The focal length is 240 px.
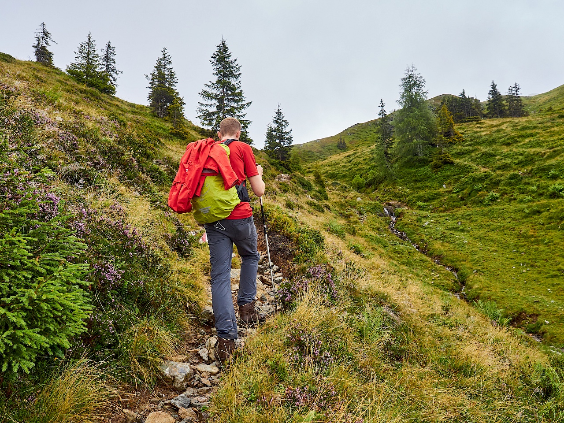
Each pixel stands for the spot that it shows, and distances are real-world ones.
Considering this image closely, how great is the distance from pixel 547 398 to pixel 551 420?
83 cm

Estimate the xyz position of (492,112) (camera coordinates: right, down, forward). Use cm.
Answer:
(5531, -2601, 6425)

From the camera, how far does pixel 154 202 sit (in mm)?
6016

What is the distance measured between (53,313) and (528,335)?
14.3 metres

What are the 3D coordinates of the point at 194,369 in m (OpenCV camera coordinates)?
(-1.06, 1.92, 2.97)

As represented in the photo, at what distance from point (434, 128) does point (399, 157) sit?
20.7 ft

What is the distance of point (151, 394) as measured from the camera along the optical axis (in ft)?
8.24

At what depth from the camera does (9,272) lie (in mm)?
1891

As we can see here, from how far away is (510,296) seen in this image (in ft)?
38.8

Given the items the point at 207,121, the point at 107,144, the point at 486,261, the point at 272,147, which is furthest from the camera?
the point at 272,147

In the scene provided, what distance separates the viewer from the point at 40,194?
2684 mm

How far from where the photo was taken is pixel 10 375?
1717 millimetres

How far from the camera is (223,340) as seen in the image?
311cm

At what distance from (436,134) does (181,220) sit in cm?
4210

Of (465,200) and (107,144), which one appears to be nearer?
(107,144)

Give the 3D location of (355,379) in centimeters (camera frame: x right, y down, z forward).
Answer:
(90, 206, 299)

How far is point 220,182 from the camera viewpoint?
3.15m

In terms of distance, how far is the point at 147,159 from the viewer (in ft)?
27.2

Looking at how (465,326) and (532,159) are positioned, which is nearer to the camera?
(465,326)

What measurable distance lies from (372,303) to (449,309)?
4412mm

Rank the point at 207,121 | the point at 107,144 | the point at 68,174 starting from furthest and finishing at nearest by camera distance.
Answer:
the point at 207,121
the point at 107,144
the point at 68,174

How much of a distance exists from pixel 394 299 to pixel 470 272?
12.0 metres

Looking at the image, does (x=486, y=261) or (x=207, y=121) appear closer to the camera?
(x=486, y=261)
